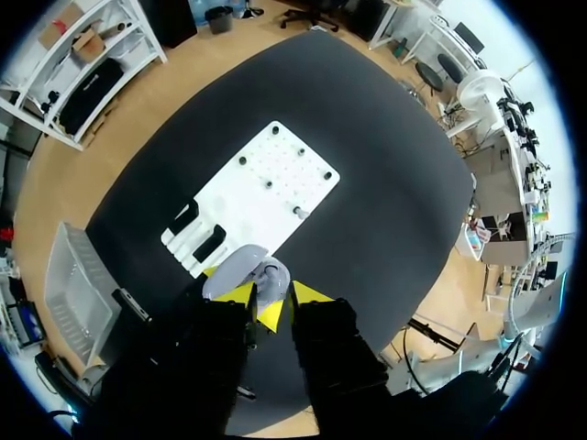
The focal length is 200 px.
What's the camera's distance to the point at column 391, row 270? [inches] No need to be exact.
13 in
Tell me how far into the scene the point at column 150, row 193 sits, measured from the camera. [inches] No need to be exact.
12 in
Compare the depth of the point at column 140, row 134 and the point at column 366, row 214. Which is farther?
the point at column 140, row 134
Depth of the point at column 142, row 295 from the viewer? [inches] No need to be exact.
11 in
Estimate depth: the point at column 292, row 216. [inches] No need to be exact.
12 in
